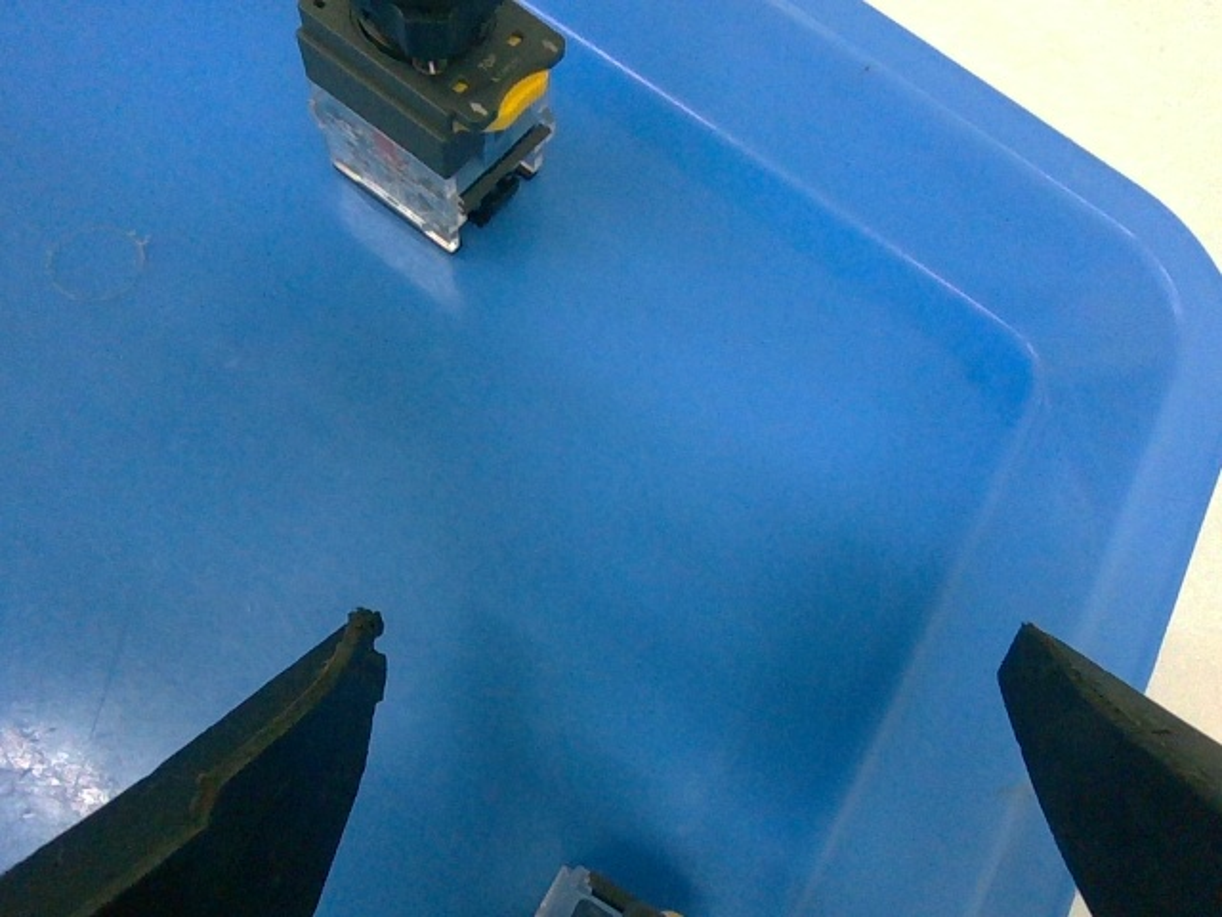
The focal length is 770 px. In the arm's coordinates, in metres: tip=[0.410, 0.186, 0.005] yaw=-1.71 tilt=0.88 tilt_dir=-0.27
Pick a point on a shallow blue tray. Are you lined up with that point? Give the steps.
Shallow blue tray: pixel (821, 383)
Spot straight below the gripper: (639, 681)
Offset right in the picture ≈ 0.039 m
Offset up in the picture ≈ 0.063 m
Picture right, in the arm's axes = (cos(yaw), sin(yaw)) = (cos(-1.71), sin(-1.71)) = (-0.139, -0.990)
Picture up, in the arm's axes = (-sin(yaw), cos(yaw)) = (0.990, -0.139)
Move = offset right * picture right + offset up * picture up = 0.039 * (-0.139, -0.990) + 0.063 * (0.990, -0.139) = (0.057, -0.047) m
Goal = tip + move = (0.410, 0.186) + (0.057, -0.047) = (0.467, 0.139) m
Distance to move = sqrt(0.057^2 + (-0.047)^2) = 0.074 m
Lined up (within 0.02 m)? 0.074 >= 0.02, so no
